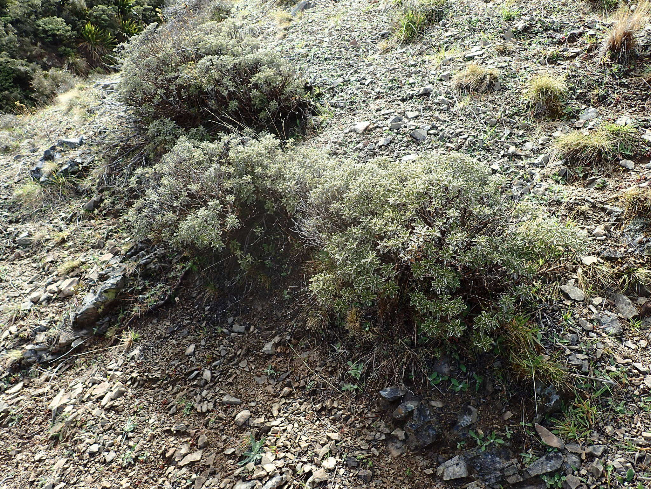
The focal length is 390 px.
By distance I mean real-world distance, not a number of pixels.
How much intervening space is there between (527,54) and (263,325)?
4.18 metres

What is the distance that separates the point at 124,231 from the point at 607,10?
20.1 ft

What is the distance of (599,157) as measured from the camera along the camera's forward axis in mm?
3305

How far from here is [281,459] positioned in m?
2.45

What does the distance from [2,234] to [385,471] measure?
558 centimetres

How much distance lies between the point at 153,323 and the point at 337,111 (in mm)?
3141

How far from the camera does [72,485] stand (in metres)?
2.67

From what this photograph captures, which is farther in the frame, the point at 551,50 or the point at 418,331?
the point at 551,50

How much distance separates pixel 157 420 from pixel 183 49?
4.79m

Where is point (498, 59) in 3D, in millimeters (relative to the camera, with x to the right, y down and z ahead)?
(2013, -2150, 4496)

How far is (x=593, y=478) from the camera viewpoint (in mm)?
2041

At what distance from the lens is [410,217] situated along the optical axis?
2.42 metres

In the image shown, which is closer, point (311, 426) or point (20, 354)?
point (311, 426)

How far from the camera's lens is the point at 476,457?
7.30ft

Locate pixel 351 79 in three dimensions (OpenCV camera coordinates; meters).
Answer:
(0.35, -2.20, 5.17)

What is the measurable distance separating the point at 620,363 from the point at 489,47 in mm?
3905

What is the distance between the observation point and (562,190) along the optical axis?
3.24m

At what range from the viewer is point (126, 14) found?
12195 millimetres

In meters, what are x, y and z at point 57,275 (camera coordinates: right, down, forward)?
(-2.97, 0.34, 4.30)

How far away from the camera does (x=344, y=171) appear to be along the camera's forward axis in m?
3.00

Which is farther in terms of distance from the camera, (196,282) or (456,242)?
(196,282)

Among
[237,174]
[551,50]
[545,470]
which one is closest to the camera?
[545,470]

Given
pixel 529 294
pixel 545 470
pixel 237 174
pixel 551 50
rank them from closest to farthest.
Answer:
pixel 545 470 < pixel 529 294 < pixel 237 174 < pixel 551 50
